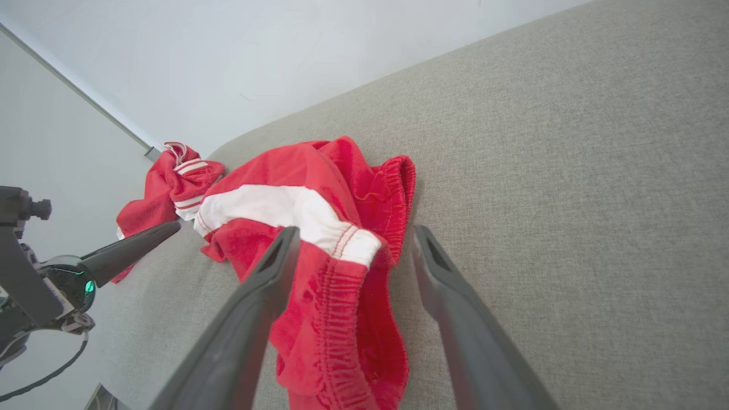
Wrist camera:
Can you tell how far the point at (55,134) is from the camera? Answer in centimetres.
roughly 75.0 centimetres
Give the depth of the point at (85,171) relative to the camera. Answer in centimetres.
roughly 79.9 centimetres
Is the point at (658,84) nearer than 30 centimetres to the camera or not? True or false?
true
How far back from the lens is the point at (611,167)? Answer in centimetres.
roughly 15.4 centimetres
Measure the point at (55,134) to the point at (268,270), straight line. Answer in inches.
roughly 43.3 inches
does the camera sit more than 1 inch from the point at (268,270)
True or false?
true
